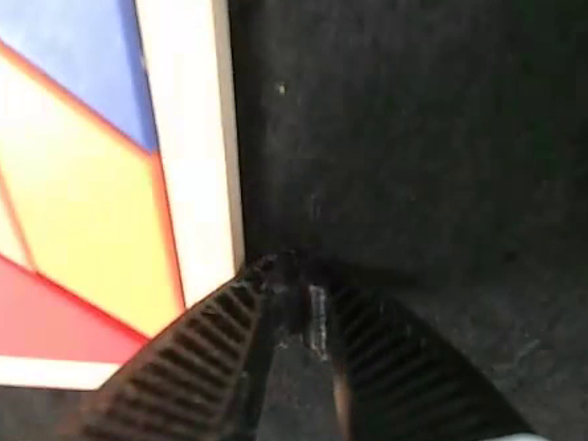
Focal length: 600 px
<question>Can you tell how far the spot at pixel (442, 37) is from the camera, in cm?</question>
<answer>Around 8.6 centimetres.</answer>
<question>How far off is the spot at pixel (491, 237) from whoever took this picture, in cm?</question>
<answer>Around 10.9 centimetres.</answer>
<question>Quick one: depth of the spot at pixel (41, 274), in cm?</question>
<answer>Around 11.6 centimetres.</answer>
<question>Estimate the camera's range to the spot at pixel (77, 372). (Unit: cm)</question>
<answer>Around 13.5 centimetres.</answer>
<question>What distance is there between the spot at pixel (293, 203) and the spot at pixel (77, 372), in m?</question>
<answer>Around 0.064 metres.</answer>
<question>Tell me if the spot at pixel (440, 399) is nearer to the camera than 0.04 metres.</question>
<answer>No.</answer>
